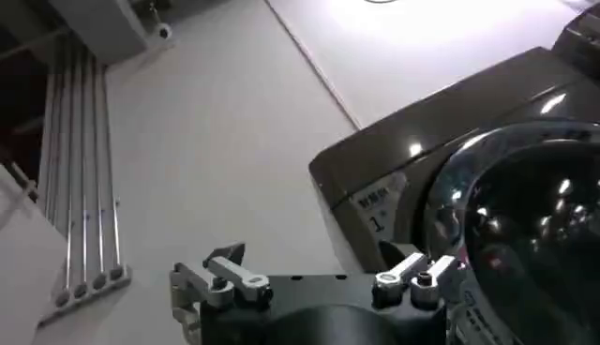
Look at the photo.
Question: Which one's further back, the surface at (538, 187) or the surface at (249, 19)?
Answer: the surface at (249, 19)

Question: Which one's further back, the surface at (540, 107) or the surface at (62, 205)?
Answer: the surface at (62, 205)

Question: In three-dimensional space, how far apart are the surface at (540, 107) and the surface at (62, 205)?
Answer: 2.36m

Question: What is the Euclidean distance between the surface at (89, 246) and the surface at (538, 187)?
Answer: 2.00m

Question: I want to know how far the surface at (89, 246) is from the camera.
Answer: 1.69m

